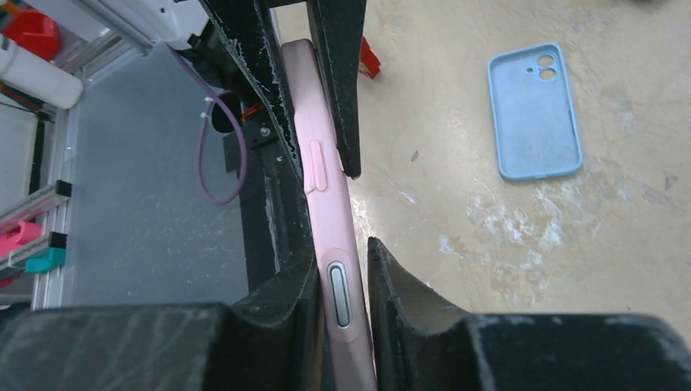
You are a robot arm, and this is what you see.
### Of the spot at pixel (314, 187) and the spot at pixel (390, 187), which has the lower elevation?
The spot at pixel (390, 187)

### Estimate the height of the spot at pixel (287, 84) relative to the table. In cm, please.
29.8 centimetres

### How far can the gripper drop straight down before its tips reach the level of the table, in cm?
24.4 centimetres

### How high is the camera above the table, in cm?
38.0 centimetres

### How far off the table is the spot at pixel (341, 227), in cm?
28.5 centimetres

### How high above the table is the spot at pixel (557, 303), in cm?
0.0 centimetres

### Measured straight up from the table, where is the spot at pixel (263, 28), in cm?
31.4 centimetres

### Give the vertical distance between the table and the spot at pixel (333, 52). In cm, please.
29.9 centimetres

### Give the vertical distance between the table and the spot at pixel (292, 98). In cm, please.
29.5 centimetres

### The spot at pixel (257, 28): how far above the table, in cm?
31.5 centimetres

